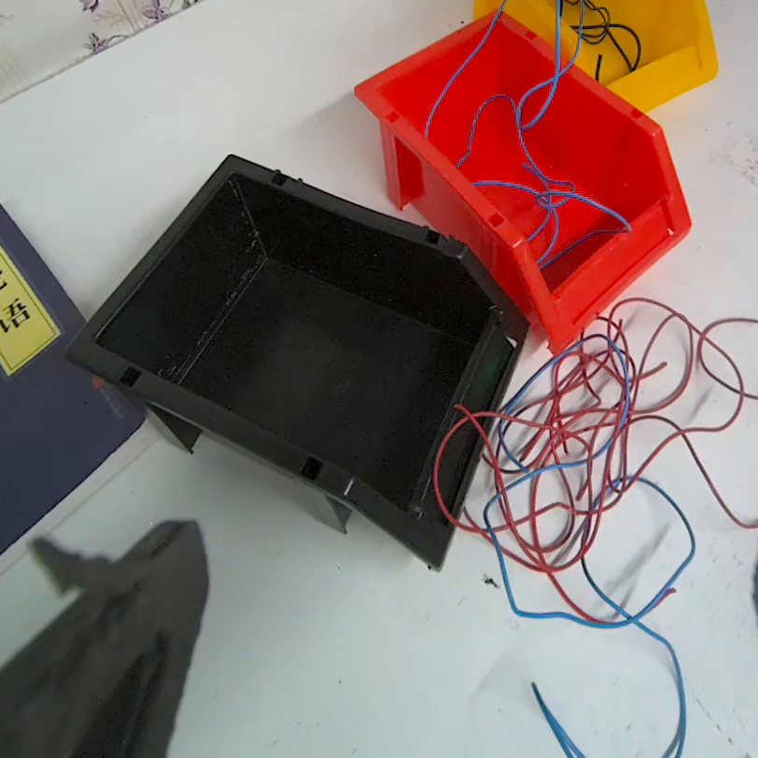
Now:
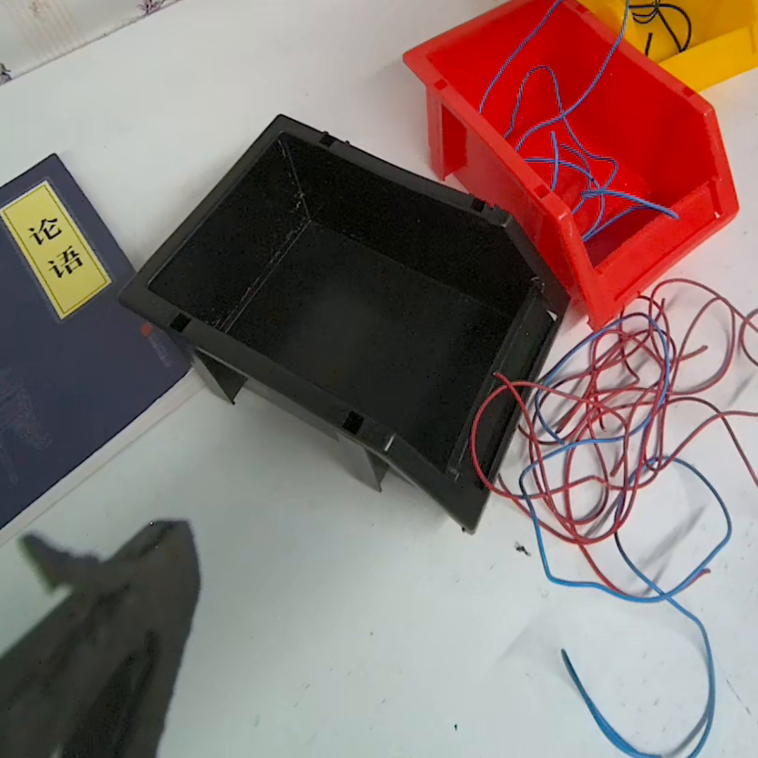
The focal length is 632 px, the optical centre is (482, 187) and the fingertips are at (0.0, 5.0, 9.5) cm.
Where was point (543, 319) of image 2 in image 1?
[504, 347]
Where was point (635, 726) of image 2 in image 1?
[608, 753]
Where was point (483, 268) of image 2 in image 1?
[441, 299]
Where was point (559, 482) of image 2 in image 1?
[525, 510]
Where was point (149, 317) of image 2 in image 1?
[98, 372]
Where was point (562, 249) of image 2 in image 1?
[519, 276]
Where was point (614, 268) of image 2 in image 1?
[571, 291]
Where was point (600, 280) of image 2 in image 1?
[558, 305]
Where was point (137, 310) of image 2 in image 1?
[85, 365]
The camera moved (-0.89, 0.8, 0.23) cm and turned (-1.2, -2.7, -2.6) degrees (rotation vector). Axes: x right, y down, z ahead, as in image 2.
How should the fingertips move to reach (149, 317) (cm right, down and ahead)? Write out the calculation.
Match in image 1: (98, 372)
Lens distortion: small, but non-square pixels can throw off triangulation
Depth by eye: about 27.5 cm
Right of the camera: about -14.5 cm
Down from the camera: about 5.3 cm
From the fingertips = (right, down, depth) - fingertips = (-14.5, 5.3, 27.5) - (0.0, 5.0, 9.5) = (-14.5, 0.3, 18.0) cm
Between the fingers? no
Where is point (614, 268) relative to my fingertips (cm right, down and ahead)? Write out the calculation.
Match in image 1: (571, 291)
Lens distortion: small
With the camera's turn undone = (571, 291) rotated by (1.2, 2.7, 2.6) degrees = (597, 283)
Shift in x = 597 - 614 = -17 px
Pixels from centre = 597 - 482 = 115 px
Depth = (focal length * move right - pixels from centre * move ahead) / shift = (632 * (-0.89) - 115 * 0.23) / (-17) = (-562.48 - 26.45) / (-17) = -588.93 / (-17) = 34.6 cm
Right of the camera: about 7.2 cm
Down from the camera: about 4.1 cm
From the fingertips = (right, down, depth) - fingertips = (7.2, 4.1, 34.6) - (0.0, 5.0, 9.5) = (7.2, -0.9, 25.1) cm
Between the fingers? no
